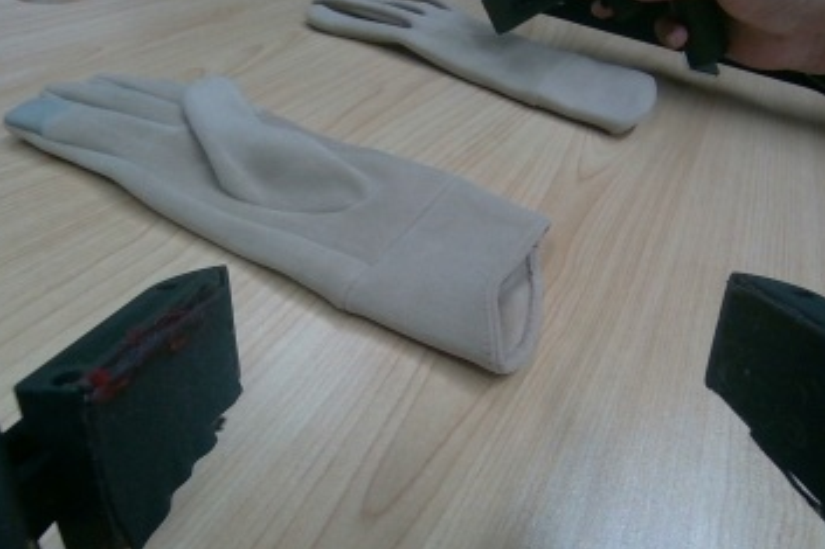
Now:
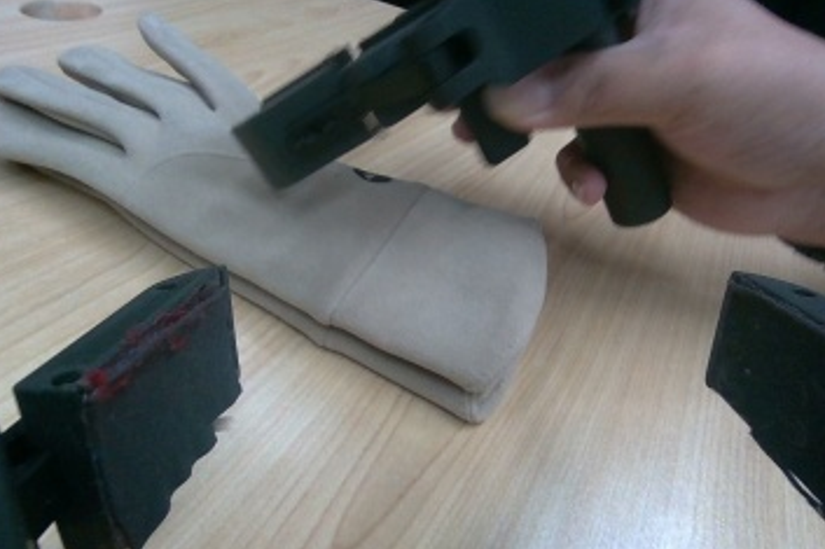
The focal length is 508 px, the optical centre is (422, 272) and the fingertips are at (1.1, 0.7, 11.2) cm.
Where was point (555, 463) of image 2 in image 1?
[582, 423]
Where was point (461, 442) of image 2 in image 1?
[487, 404]
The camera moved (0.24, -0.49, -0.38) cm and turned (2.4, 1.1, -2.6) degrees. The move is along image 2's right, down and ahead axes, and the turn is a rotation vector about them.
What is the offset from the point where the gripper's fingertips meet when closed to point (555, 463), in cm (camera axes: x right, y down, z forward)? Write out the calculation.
Same point in image 1: (582, 423)
Lens distortion: small
Without the rotation = (582, 423) rotated by (-2.4, -1.1, 2.6) degrees = (566, 452)
Disparity in x = 566 - 555 = 11 px
Pixels from centre = 566 - 422 = 144 px
Depth = (focal length × move right - pixels from centre × move ahead) / disparity = (508 × 0.24 - 144 × (-0.38)) / 11 = (121.92 - (-54.72)) / 11 = 176.64 / 11 = 16.1 cm
Right of the camera = (x - centre x) × depth / focal length = (555 - 422) × 16.1 / 508 = 4.2 cm
Down from the camera = (y - centre y) × depth / focal length = (463 - 272) × 16.1 / 508 = 6.1 cm
Offset = (right, down, depth) - fingertips = (4.2, 6.1, 16.1) - (1.1, 0.7, 11.2) = (3.1, 5.4, 4.9) cm
Between the fingers? no
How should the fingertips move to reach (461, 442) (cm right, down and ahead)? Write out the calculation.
Same point in image 1: (487, 404)
Lens distortion: small
Without the rotation = (487, 404) rotated by (-2.4, -1.1, 2.6) degrees = (471, 429)
Disparity in y = 429 - 442 = -13 px
Pixels from centre = 429 - 272 = 157 px
Depth = (focal length × move down - pixels from centre × move ahead) / disparity = (508 × (-0.49) - 157 × (-0.38)) / (-13) = (-248.92 - (-59.66)) / (-13) = -189.26 / (-13) = 14.6 cm
Right of the camera = (x - centre x) × depth / focal length = (461 - 422) × 14.6 / 508 = 1.1 cm
Down from the camera = (y - centre y) × depth / focal length = (442 - 272) × 14.6 / 508 = 4.9 cm
Offset = (right, down, depth) - fingertips = (1.1, 4.9, 14.6) - (1.1, 0.7, 11.2) = (0.0, 4.2, 3.4) cm
Between the fingers? no
